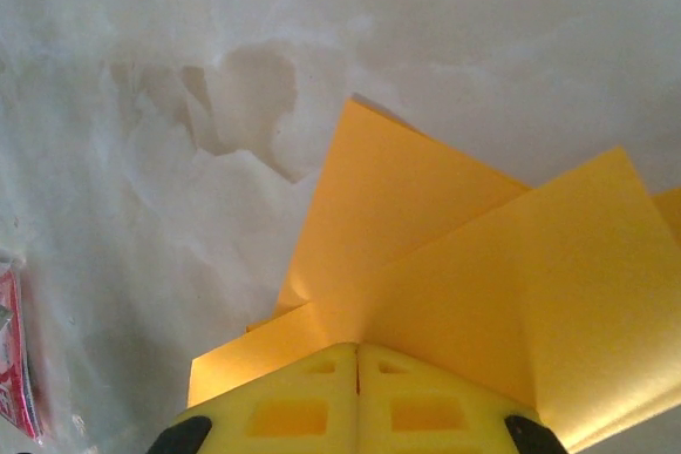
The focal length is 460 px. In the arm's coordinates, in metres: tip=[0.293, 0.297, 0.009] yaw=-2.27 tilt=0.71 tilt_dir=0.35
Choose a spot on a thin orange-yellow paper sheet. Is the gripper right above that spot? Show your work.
Thin orange-yellow paper sheet: pixel (558, 295)
Going straight down, the gripper lands at: (362, 364)
Gap right in the image: about 0.037 m
Gap up in the image: about 0.022 m
Image right, in the arm's axes = (cos(yaw), sin(yaw)) = (cos(-2.27), sin(-2.27)) = (-0.644, -0.765)
Image up, in the arm's axes = (-sin(yaw), cos(yaw)) = (0.765, -0.644)
Move = gap right * image right + gap up * image up = 0.037 * (-0.644, -0.765) + 0.022 * (0.765, -0.644) = (-0.007, -0.042) m
New position = tip + move = (0.293, 0.297) + (-0.007, -0.042) = (0.286, 0.255) m
Length of the move = sqrt((-0.007)^2 + (-0.042)^2) = 0.043 m
Lined up (within 0.02 m)? 0.043 >= 0.02, so no
